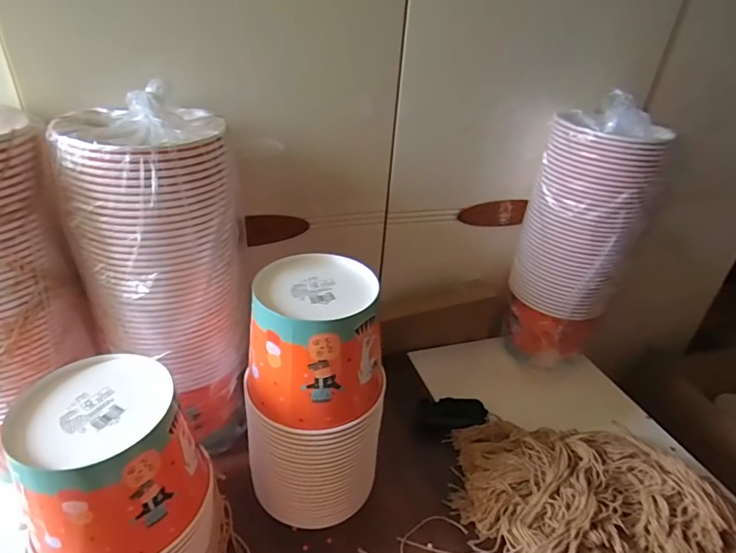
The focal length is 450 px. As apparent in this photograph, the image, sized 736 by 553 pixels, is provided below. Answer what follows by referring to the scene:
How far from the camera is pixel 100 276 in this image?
0.481 meters

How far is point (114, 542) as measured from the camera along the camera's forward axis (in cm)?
39.5

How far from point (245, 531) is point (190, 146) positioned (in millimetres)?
458

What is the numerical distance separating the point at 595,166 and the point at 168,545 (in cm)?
69.6

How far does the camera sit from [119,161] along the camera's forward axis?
41.3cm

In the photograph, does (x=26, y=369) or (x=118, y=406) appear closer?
(x=118, y=406)

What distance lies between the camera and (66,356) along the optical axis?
0.516 metres

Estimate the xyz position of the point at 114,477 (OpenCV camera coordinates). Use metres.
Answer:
(-0.209, 0.166, 0.374)

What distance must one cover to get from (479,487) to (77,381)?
49.5 centimetres

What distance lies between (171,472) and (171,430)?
0.042m

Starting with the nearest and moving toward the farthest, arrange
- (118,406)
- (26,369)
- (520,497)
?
1. (118,406)
2. (26,369)
3. (520,497)

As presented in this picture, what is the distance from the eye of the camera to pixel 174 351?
522mm

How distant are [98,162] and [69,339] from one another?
0.223 meters

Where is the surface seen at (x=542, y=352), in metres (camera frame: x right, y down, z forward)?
(0.316, 0.138, 0.822)

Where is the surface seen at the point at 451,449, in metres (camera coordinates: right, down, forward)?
(0.127, 0.261, 0.685)

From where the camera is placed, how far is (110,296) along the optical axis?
1.607ft

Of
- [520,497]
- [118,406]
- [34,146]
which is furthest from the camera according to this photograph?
[520,497]

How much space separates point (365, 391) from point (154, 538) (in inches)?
9.40

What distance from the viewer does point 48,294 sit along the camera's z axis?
0.479m

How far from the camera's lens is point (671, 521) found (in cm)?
58.5

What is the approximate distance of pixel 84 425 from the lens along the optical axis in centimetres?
39.4

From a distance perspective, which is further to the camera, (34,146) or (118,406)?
(34,146)

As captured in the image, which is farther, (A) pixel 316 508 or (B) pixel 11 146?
(A) pixel 316 508
